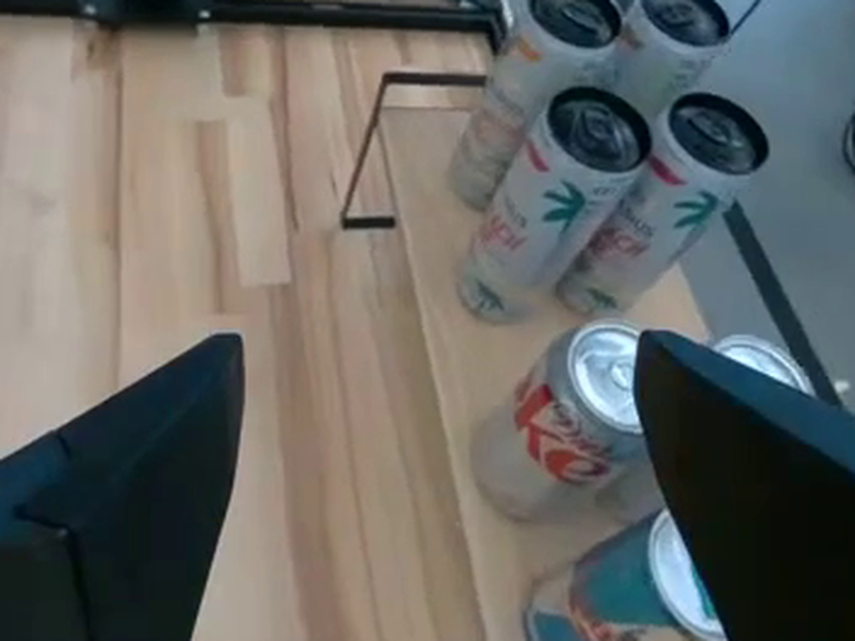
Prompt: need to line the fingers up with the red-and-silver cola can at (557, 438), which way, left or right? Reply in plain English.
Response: In the photo, the red-and-silver cola can at (557, 438) is found to the right of the gripper.

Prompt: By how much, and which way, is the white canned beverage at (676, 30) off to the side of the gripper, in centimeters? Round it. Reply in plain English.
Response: The TCP must translate sideways to align with the white canned beverage at (676, 30), by 16 cm right.

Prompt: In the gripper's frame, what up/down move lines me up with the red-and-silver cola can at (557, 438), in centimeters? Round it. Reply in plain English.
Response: For the arm to point straight at the red-and-silver cola can at (557, 438), its up/down shift in the gripper's frame is 16 cm down.

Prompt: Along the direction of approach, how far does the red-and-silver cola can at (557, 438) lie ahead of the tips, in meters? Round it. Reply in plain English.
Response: Along where the gripper points, the separation between its tips and the red-and-silver cola can at (557, 438) is 0.20 m.

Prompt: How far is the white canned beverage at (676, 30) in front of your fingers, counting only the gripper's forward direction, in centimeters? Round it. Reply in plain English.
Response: Looking down the gripper's axis, the fingertips are behind the white canned beverage at (676, 30) by 37 cm.

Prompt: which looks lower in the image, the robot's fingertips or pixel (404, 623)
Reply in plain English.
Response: Pixel (404, 623) is lower in the image.

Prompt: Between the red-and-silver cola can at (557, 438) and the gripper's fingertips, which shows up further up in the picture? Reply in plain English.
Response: In the picture, the gripper's fingertips appear further up.

